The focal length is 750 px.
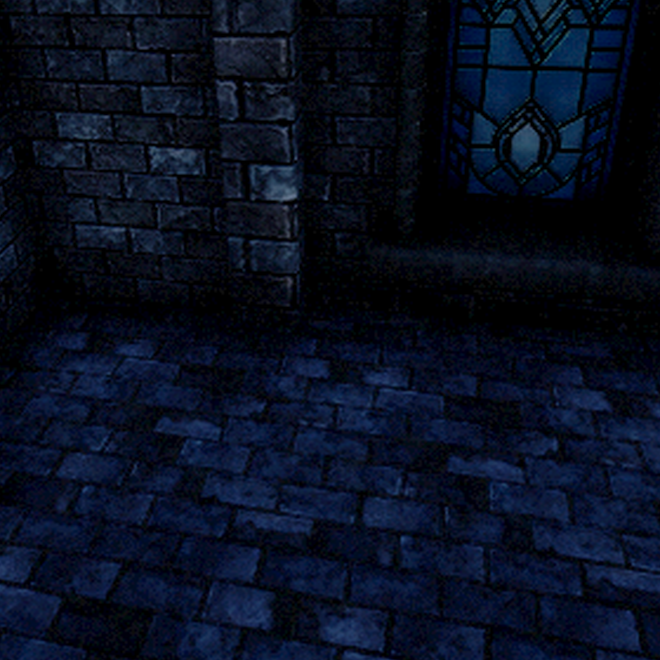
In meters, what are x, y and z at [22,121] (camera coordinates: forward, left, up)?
(4.23, 1.84, 1.25)

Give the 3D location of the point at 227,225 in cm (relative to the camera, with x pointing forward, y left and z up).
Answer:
(438, 61, 64)

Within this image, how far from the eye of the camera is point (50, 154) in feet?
14.2

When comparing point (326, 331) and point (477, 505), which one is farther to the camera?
point (326, 331)

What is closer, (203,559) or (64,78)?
(203,559)

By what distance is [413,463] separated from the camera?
3.91 m

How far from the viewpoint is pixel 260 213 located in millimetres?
4294

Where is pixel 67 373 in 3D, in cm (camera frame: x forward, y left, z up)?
(439, 154, -22)

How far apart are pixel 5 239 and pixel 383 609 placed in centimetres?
289

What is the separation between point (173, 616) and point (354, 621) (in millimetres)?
722

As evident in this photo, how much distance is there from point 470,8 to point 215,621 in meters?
3.20

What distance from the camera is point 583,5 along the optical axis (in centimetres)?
383

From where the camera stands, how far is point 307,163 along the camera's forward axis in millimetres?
4356

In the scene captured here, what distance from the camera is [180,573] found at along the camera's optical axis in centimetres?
339

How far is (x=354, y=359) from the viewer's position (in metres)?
4.53

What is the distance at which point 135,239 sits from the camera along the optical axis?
4618mm

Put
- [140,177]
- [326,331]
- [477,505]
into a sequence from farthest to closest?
[326,331], [140,177], [477,505]

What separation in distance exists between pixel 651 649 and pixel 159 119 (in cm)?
332

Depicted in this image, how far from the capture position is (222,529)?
357 centimetres

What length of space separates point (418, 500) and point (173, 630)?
47.9 inches

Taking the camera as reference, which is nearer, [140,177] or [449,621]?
[449,621]

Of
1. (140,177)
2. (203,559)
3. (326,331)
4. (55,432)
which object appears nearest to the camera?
(203,559)

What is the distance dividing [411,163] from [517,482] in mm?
1694
